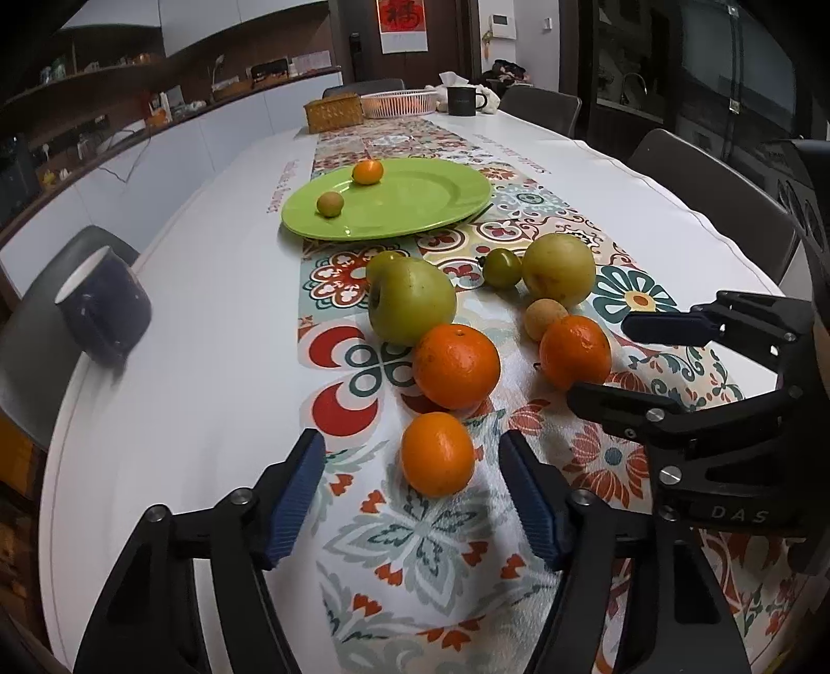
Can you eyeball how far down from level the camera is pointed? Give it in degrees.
48
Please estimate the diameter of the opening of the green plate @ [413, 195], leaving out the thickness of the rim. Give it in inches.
7.6
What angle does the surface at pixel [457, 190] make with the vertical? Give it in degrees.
68
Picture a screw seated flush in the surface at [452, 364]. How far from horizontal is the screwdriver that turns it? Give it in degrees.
62
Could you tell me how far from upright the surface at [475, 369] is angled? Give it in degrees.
52
